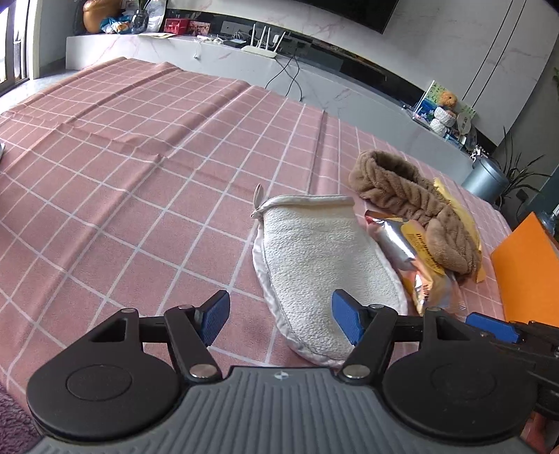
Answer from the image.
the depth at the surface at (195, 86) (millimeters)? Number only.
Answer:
412
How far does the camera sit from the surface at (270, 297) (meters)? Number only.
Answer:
0.181
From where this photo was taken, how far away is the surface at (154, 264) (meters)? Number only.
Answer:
0.176
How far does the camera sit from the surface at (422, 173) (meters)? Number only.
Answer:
0.463
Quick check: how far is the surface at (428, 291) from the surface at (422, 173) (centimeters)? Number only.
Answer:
35.1
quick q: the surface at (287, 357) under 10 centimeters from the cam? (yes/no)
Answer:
no
